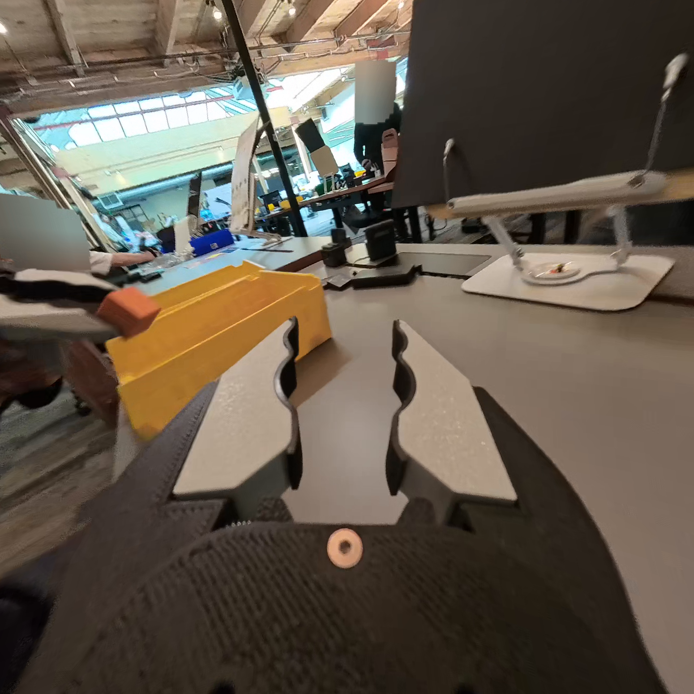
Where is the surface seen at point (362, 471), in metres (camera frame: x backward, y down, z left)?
(-0.254, 0.109, -0.014)

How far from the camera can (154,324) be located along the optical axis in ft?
1.575

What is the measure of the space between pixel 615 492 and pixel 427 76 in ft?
1.808

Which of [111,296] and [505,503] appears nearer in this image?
[505,503]

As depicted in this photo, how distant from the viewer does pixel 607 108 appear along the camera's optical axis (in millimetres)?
277

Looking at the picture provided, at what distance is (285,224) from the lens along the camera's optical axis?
15.048ft

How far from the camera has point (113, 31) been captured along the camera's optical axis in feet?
13.365

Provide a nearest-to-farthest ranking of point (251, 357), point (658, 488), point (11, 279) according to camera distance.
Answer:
1. point (251, 357)
2. point (658, 488)
3. point (11, 279)

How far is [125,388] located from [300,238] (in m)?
1.123

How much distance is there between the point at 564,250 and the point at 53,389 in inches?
28.54

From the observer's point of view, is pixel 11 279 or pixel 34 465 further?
pixel 34 465

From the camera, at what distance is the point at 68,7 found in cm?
344.8

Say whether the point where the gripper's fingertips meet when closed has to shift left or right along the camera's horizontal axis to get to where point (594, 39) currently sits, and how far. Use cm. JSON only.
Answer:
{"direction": "right", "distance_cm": 23.8}

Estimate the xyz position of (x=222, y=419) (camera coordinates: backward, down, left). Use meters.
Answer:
(-0.079, 0.020, 0.034)

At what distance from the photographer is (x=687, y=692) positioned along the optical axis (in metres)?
0.123

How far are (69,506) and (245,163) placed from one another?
172.9 centimetres

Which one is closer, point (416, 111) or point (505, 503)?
point (505, 503)

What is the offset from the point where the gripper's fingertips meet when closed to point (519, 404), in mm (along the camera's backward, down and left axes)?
(-114, 67, -158)

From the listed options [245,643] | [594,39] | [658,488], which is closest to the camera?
[245,643]

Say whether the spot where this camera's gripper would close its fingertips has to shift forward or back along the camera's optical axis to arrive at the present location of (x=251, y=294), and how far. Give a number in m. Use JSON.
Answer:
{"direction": "forward", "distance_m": 0.417}

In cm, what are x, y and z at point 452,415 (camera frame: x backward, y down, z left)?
(-8.1, 1.9, -2.9)

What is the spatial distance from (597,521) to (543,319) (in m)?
0.250

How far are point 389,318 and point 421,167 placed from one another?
0.237m

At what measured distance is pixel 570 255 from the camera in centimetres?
47.5

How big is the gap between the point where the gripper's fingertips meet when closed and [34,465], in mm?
2489

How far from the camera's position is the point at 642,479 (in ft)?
0.628

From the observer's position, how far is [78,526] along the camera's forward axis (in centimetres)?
122.3
